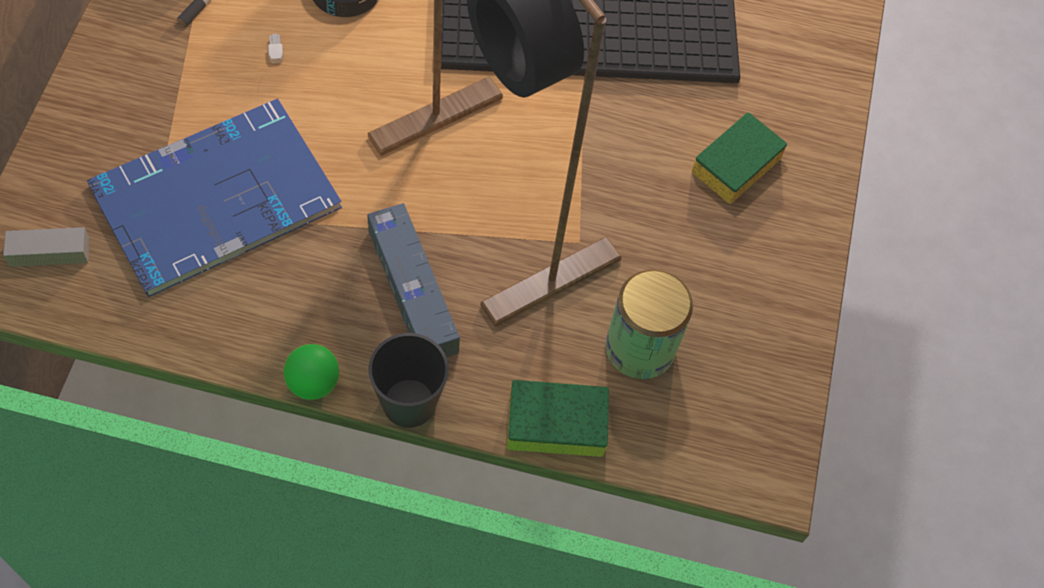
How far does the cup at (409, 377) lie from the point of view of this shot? approximately 135 centimetres
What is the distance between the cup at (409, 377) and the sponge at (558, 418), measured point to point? approximately 16 centimetres
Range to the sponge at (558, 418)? approximately 131 centimetres
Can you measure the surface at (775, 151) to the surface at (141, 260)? approximately 70 centimetres
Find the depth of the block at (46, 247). approximately 137 centimetres
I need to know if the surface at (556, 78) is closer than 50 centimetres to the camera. no
